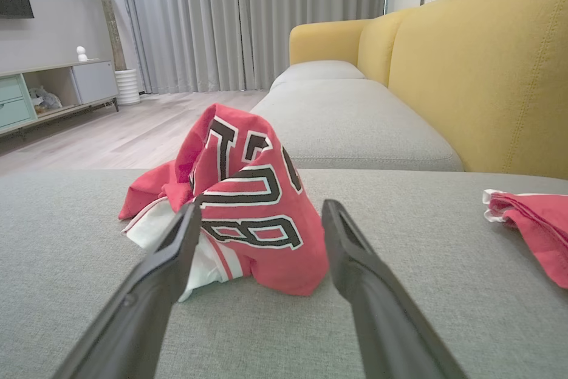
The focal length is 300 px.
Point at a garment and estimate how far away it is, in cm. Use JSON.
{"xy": [231, 172], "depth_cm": 19.4}
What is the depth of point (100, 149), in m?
1.90
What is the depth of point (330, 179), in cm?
42.6
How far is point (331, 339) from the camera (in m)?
0.20
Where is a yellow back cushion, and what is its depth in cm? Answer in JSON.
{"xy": [517, 69], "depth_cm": 50.4}
